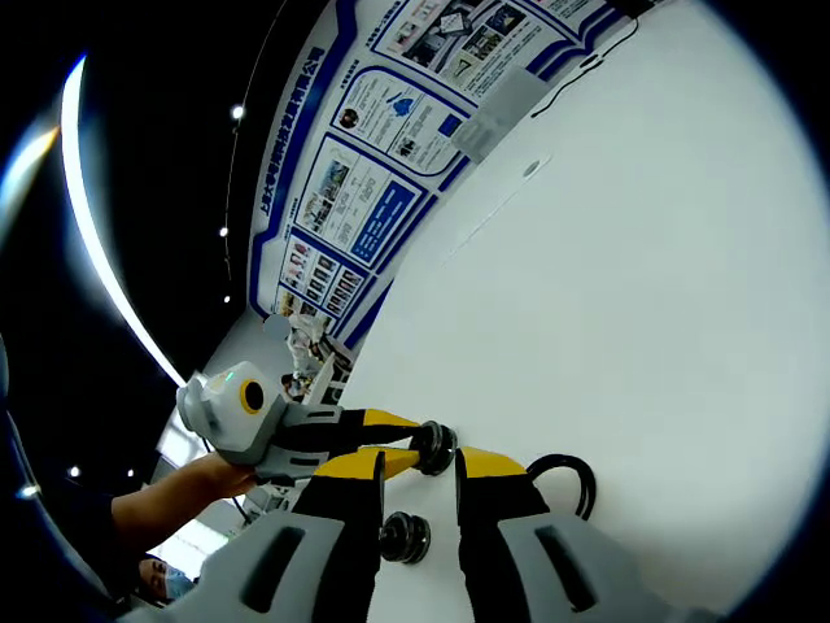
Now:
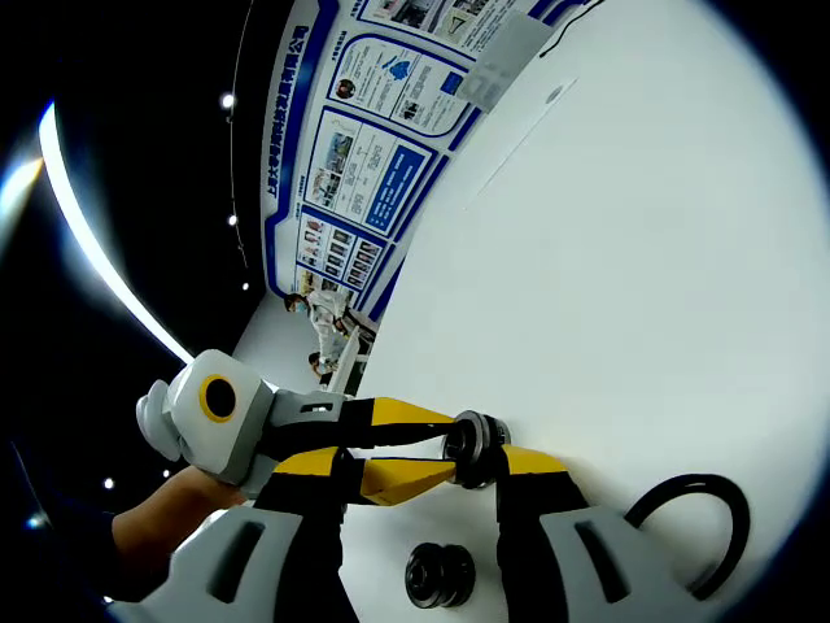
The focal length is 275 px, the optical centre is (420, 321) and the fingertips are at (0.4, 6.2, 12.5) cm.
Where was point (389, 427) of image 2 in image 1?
[374, 427]
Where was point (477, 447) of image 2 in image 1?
[433, 444]
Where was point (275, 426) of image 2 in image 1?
[286, 425]
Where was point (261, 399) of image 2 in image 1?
[279, 402]
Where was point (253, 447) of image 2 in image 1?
[268, 439]
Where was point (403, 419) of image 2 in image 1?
[385, 422]
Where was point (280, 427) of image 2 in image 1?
[290, 427]
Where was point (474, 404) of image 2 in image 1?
[435, 415]
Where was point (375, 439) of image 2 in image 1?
[367, 437]
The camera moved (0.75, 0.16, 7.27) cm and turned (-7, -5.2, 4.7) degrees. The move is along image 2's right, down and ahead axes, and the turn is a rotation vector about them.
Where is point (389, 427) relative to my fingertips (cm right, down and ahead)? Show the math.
Same point in image 1: (374, 427)
Lens distortion: too large to triangulate
Depth ≈ 14.4 cm
Right of the camera ≈ -1.7 cm
Down from the camera ≈ 5.9 cm
Offset = (right, down, depth) - fingertips = (-1.7, 5.9, 14.4) - (0.4, 6.2, 12.5) = (-2.1, -0.3, 1.9) cm
Between the fingers? no
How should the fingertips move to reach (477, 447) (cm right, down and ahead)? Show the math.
Same point in image 1: (433, 444)
Lens distortion: small
With the camera's turn undone = (433, 444) rotated by (7, 5.2, -4.7) degrees = (465, 404)
Parallax in y = 404 - 447 = -43 px
Pixels from centre = 404 - 321 = 83 px
Depth = (focal length · move down - pixels from centre · move ahead) / parallax = (275 · 0.16 - 83 · 7.27) / (-43) = (44 - 603.41) / (-43) = -559.41 / (-43) = 13.0 cm
Right of the camera ≈ 2.9 cm
Down from the camera ≈ 6.6 cm
Offset = (right, down, depth) - fingertips = (2.9, 6.6, 13.0) - (0.4, 6.2, 12.5) = (2.5, 0.4, 0.5) cm
Between the fingers? maybe
